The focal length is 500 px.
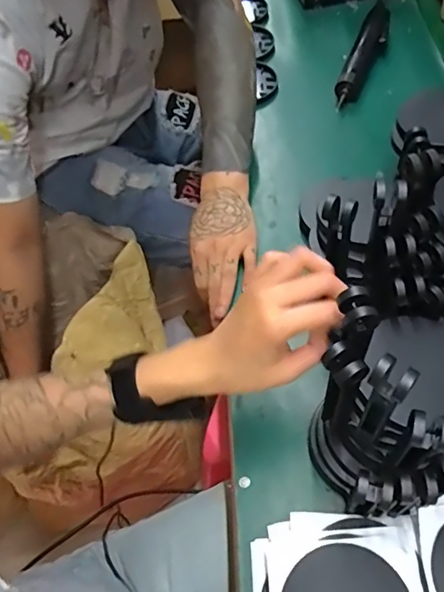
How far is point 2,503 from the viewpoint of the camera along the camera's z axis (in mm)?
1011

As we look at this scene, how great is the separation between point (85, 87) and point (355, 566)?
2.330 feet

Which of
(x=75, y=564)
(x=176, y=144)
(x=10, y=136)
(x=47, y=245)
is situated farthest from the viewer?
(x=176, y=144)

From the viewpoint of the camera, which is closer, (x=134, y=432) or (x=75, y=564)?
(x=75, y=564)

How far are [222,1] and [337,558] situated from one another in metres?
0.60

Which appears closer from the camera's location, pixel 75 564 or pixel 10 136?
pixel 75 564

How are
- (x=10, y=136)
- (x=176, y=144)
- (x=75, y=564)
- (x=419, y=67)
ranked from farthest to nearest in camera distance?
(x=176, y=144), (x=419, y=67), (x=10, y=136), (x=75, y=564)

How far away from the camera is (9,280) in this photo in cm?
68.2

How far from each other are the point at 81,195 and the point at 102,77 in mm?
186

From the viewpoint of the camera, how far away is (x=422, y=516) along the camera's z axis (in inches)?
15.05

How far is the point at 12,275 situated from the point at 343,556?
533mm

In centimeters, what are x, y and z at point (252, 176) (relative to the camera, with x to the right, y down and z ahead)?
(4.0, -15.2, 63.7)

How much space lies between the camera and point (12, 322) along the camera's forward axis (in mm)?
705

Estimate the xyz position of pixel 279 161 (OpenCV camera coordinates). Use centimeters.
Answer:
(7.6, -17.8, 65.9)

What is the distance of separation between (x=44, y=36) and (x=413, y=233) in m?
0.50

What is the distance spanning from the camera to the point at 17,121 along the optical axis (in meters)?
0.62

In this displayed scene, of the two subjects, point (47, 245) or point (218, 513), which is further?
point (47, 245)

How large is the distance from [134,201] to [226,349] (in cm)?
51.0

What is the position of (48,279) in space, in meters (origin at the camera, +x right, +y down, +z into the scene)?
(-0.303, -0.029, 0.884)

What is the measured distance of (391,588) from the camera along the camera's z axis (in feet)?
1.17

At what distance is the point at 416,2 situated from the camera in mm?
849

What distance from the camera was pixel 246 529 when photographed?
0.42 metres

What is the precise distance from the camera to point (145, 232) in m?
0.84
